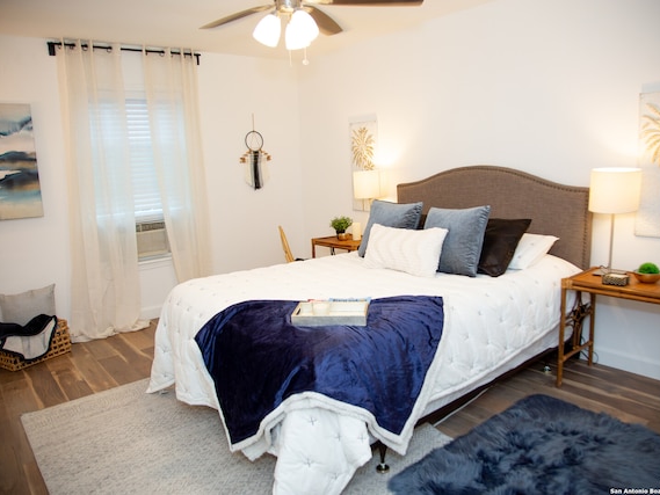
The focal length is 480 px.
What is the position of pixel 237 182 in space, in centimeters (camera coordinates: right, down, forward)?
(-98, -69, 510)

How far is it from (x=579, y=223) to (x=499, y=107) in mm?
1049

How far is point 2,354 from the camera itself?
3573mm

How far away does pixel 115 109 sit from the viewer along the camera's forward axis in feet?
14.0

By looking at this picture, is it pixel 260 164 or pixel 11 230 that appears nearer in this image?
pixel 11 230

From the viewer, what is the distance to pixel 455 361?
7.81ft

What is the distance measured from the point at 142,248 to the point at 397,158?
257cm

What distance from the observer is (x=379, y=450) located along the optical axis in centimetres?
225

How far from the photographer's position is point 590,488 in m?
1.95

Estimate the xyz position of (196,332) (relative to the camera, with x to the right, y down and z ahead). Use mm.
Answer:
(-713, 453, 2574)

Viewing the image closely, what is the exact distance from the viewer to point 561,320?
2.88 metres

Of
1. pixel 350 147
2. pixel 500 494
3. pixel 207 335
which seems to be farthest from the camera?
pixel 350 147

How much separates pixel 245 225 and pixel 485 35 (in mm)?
2976

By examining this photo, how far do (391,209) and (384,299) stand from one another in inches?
50.3

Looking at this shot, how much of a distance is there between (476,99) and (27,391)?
3.83 metres

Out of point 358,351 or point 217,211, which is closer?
point 358,351

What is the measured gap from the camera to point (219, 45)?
452cm

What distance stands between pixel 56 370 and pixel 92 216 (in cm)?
133

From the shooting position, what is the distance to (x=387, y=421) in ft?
6.70

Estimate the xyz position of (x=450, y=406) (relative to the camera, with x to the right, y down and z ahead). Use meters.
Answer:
(0.64, 0.84, 2.53)

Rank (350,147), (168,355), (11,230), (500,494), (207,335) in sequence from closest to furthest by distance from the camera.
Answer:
1. (500,494)
2. (207,335)
3. (168,355)
4. (11,230)
5. (350,147)

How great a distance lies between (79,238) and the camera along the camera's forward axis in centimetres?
416

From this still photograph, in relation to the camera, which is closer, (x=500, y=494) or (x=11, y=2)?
(x=500, y=494)
